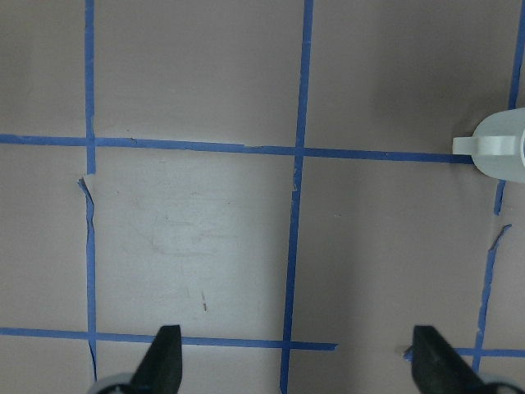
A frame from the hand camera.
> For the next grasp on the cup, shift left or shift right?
right
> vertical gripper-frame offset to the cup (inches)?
up 3.3
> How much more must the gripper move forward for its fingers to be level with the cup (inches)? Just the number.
8.3
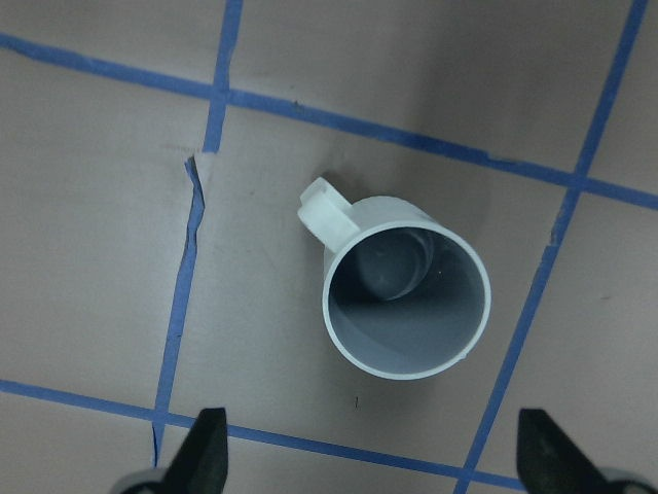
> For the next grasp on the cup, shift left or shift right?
right
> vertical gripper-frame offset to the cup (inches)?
up 0.4
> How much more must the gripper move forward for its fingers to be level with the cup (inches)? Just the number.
6.9
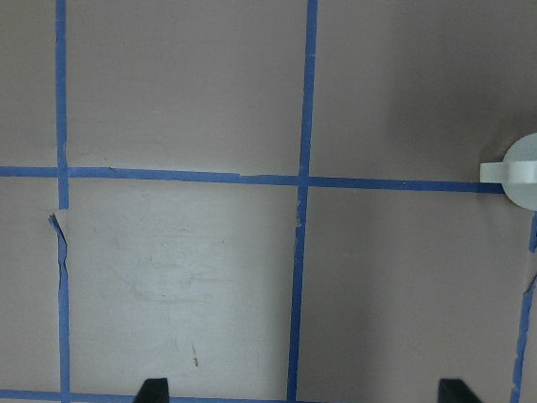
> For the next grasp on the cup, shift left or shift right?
right
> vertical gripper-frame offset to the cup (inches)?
up 3.2
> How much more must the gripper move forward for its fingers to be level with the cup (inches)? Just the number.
8.4
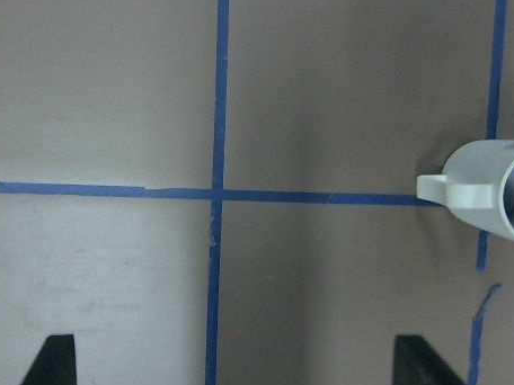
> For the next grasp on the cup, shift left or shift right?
right
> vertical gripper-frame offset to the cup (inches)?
up 0.6
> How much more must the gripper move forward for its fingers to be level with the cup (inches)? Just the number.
8.9
